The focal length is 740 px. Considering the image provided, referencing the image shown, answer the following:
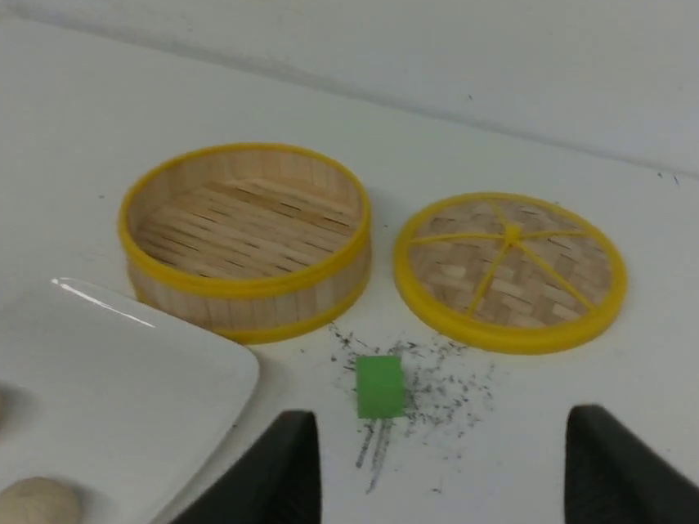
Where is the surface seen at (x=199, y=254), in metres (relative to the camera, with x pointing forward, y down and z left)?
(0.674, -0.006, 0.133)

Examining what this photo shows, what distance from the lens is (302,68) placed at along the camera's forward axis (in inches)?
40.10

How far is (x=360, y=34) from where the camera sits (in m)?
0.942

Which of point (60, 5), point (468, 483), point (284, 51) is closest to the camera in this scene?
point (468, 483)

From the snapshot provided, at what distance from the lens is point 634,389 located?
0.593 meters

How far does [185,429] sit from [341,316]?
171 mm

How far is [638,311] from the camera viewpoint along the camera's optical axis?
66.6cm

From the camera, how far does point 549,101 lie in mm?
872

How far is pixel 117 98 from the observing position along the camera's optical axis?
98.4 centimetres

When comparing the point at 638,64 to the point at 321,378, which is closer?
the point at 321,378

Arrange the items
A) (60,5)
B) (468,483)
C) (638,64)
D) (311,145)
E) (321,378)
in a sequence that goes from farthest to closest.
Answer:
(60,5), (311,145), (638,64), (321,378), (468,483)

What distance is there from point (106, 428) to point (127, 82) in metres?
0.596

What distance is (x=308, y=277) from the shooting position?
61.4 centimetres

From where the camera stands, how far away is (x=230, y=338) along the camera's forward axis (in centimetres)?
63.4

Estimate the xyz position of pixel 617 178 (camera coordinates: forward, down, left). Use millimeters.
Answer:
(845, -98, -313)

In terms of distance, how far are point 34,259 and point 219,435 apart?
30.0cm

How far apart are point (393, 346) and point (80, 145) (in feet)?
1.569

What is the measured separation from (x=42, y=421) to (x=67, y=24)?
0.798 m

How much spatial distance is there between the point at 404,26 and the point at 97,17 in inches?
19.77

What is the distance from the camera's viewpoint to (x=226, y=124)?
36.77 inches

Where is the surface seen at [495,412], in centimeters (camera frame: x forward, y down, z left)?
(57.7, 11.9, -11.5)

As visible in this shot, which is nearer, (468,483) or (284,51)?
(468,483)

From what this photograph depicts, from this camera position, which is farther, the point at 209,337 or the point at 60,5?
the point at 60,5
